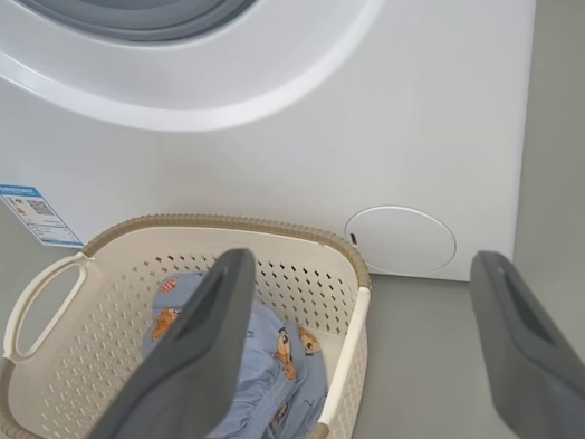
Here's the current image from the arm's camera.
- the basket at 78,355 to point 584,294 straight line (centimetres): 45.2
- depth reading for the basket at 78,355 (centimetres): 50.6
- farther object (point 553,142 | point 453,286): point 553,142
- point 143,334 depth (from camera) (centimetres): 55.8
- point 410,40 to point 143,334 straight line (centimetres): 38.0
